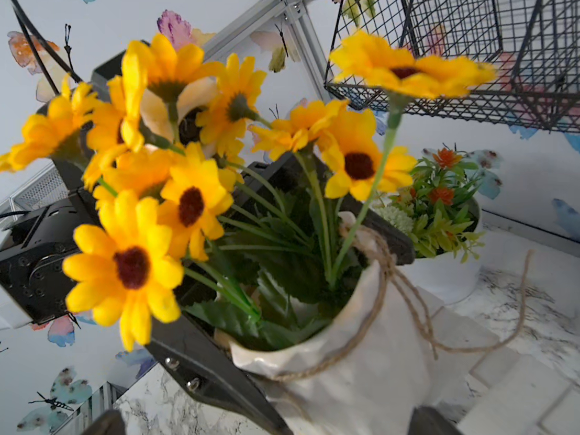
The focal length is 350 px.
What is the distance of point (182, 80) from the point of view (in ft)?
0.35

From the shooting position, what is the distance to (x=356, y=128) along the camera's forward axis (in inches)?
4.89

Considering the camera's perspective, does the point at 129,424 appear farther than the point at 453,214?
Yes

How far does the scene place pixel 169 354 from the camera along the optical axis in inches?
5.67

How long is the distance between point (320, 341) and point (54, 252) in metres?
0.18

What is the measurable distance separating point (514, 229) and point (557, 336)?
18.3 cm

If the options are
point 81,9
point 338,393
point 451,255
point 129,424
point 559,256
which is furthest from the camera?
point 129,424

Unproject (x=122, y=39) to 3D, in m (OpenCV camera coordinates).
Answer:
(-0.283, -0.277, 0.575)

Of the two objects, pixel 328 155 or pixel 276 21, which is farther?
pixel 276 21

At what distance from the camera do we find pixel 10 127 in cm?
53.6

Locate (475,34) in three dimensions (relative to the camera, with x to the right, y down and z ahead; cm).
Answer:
(21.6, -20.1, 44.6)

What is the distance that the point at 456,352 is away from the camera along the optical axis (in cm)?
18.5

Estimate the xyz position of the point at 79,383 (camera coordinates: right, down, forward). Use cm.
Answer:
(-44.7, 32.8, 69.3)

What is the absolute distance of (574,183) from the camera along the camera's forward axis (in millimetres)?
483

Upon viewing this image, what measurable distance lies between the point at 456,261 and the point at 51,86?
63.0cm

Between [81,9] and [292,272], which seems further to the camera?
[81,9]

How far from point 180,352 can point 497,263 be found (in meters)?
0.52

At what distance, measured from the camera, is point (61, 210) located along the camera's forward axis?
230mm

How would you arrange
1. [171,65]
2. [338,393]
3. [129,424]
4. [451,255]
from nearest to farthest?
[171,65] → [338,393] → [451,255] → [129,424]

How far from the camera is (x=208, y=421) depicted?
54.9 cm

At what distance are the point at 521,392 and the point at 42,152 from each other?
203 mm

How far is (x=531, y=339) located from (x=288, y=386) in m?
0.42

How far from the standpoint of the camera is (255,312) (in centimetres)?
14.0
